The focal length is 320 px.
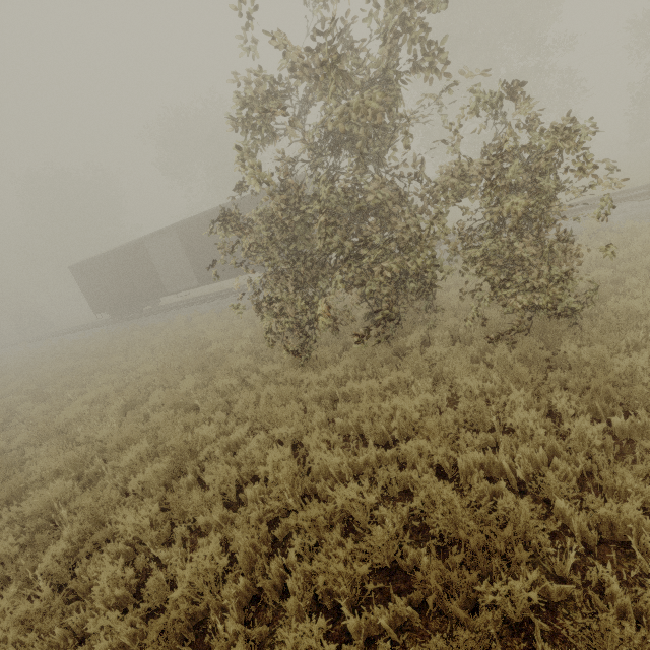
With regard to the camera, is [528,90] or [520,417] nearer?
[520,417]

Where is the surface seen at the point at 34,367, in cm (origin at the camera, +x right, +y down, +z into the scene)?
(-1723, 250, 1925)

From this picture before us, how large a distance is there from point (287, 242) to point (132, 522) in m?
5.80

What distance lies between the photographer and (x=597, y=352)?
4809 mm

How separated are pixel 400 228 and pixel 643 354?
13.1 feet

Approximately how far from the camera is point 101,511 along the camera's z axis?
518 cm

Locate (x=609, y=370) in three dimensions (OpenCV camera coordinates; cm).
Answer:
(425, 67, 484)

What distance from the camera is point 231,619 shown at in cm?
311

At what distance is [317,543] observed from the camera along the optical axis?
4.03 m

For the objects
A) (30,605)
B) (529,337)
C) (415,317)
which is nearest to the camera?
(30,605)

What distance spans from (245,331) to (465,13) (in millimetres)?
23768

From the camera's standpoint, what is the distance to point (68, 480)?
656 cm

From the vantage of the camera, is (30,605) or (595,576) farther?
(30,605)

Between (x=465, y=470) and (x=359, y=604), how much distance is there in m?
1.92

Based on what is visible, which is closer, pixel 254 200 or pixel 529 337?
pixel 529 337

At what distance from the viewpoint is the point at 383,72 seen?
531 cm

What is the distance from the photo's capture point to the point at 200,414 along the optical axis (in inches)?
275

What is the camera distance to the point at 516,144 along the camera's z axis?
5270 mm

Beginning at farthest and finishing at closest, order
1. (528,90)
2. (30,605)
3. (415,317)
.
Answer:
(528,90) → (415,317) → (30,605)

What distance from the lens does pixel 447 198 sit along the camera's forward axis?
5961 mm

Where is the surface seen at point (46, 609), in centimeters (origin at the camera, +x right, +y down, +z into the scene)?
(-334, 342, 390)
